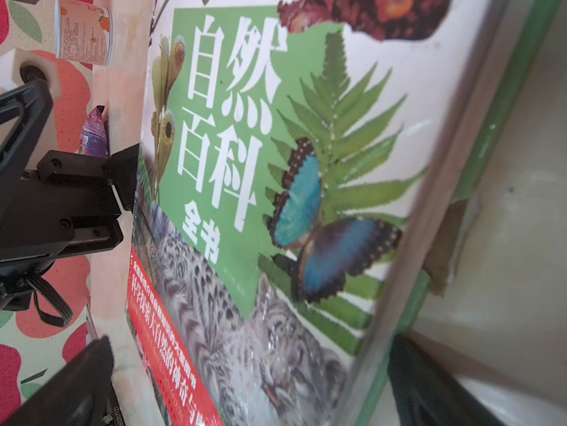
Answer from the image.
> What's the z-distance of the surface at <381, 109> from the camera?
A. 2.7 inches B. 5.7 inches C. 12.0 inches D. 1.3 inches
A
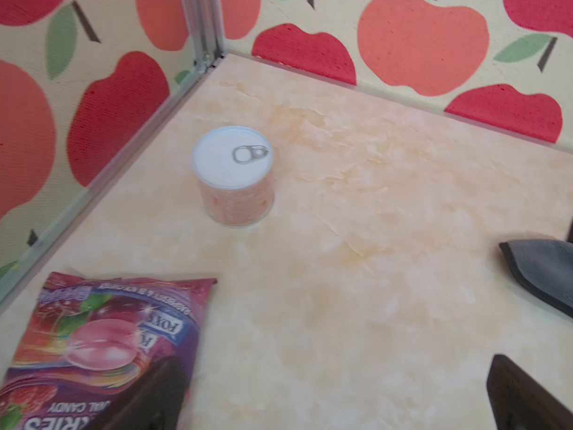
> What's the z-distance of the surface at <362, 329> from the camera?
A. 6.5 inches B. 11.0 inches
B
